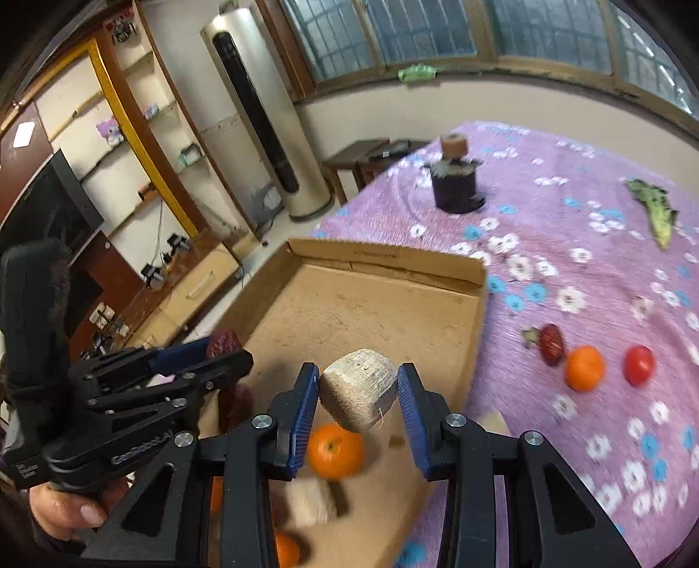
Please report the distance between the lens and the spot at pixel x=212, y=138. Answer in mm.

~1455 mm.

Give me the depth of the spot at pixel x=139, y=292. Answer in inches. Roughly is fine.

~58 in.

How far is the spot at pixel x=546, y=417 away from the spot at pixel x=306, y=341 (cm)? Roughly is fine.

~20 cm.

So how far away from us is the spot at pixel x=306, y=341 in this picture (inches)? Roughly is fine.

~9 in.

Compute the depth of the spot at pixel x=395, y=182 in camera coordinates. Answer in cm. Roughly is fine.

~36 cm.

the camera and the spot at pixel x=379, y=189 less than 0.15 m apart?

No.

